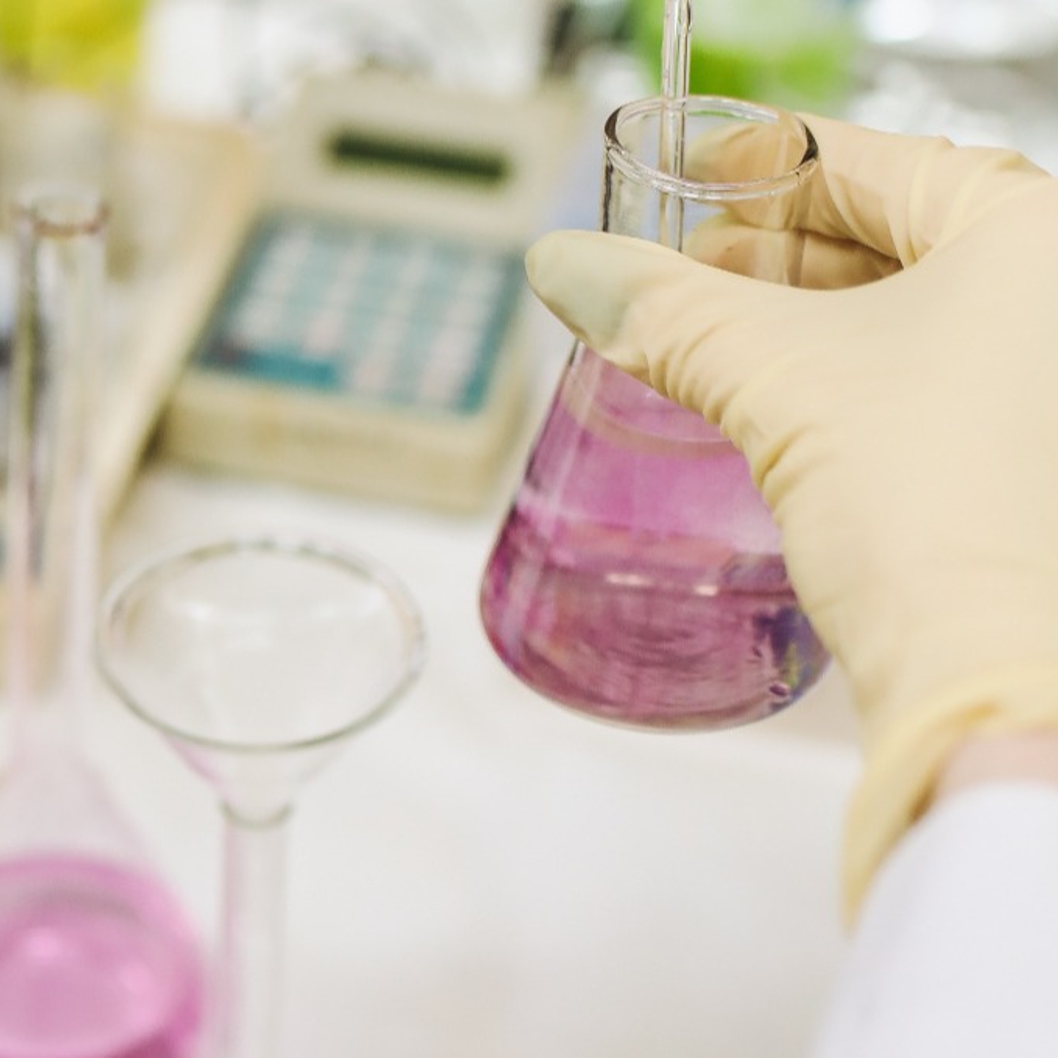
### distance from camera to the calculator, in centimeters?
Roughly 108.3cm.

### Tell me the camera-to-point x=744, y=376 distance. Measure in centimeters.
Roughly 63.6cm.

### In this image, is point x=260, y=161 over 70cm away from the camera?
Yes.

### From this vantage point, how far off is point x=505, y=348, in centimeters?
Roughly 105.6cm.

